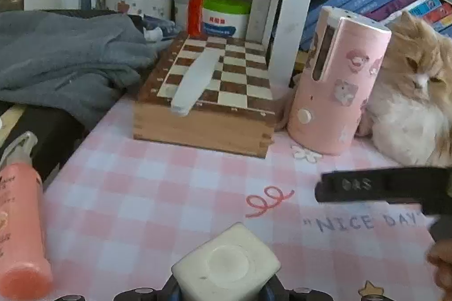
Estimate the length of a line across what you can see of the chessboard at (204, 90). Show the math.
Real size ≈ 14.3 cm
Opposite edges: (145, 82), (272, 101)
Size in pixels = sqrt((272 - 145)^2 + (101 - 82)^2) = 128 px
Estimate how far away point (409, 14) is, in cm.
34.8
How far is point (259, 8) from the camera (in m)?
0.496
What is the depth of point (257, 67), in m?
0.432
